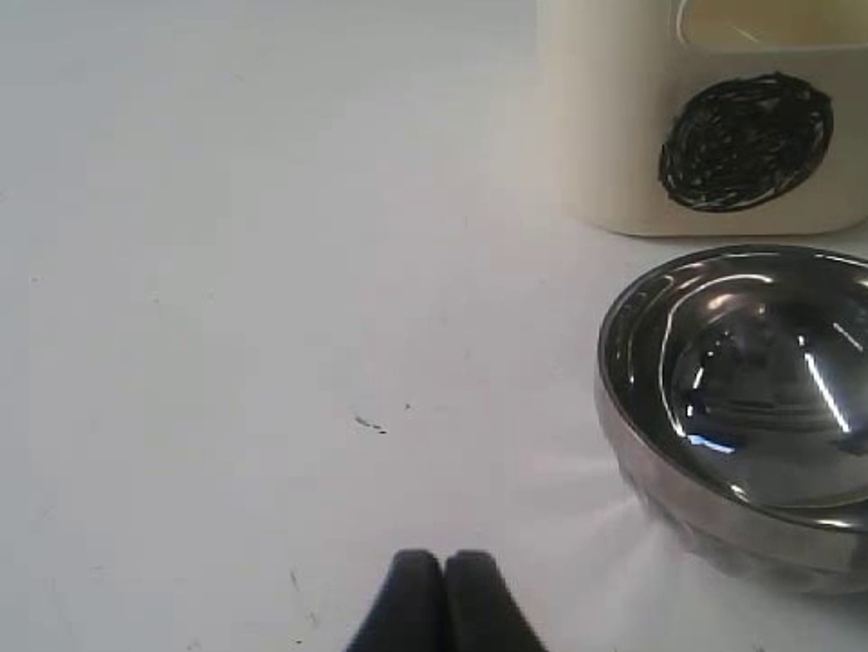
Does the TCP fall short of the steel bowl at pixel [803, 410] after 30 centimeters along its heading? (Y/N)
N
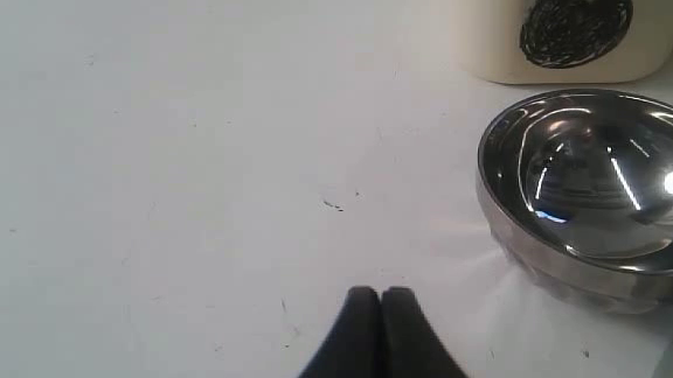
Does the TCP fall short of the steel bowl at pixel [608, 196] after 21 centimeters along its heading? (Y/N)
N
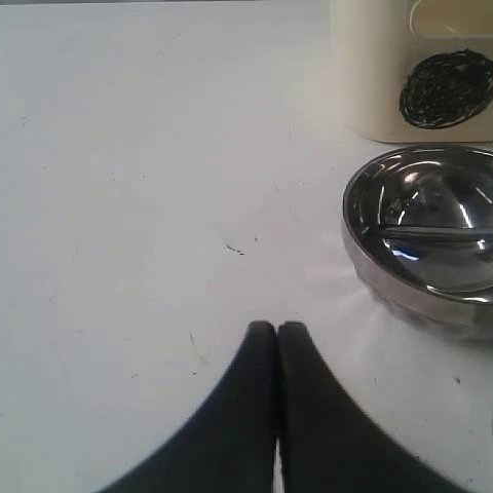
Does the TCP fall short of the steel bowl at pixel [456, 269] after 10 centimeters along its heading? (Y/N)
Y
